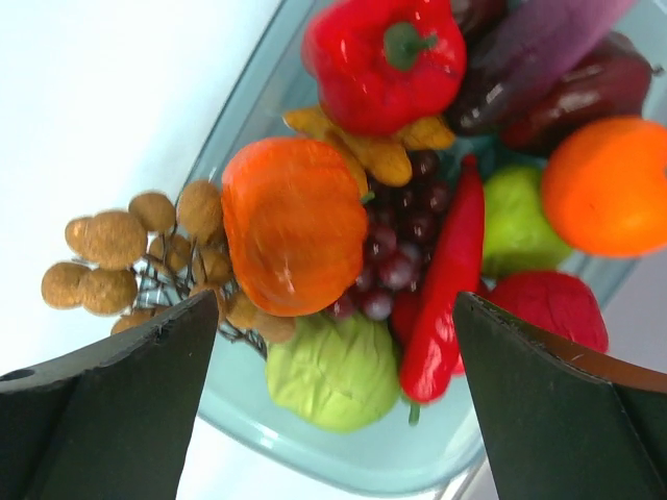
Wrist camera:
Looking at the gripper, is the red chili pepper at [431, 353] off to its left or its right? Right!
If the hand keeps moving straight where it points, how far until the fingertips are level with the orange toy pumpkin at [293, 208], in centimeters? Close to 4.4cm.
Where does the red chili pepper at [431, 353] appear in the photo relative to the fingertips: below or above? In the photo, the red chili pepper at [431, 353] is below the fingertips.
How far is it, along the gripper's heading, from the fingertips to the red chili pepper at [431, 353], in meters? Something like 0.021m.
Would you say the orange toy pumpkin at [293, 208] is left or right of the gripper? left
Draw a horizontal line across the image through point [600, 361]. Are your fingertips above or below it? In the image, the fingertips are above point [600, 361].
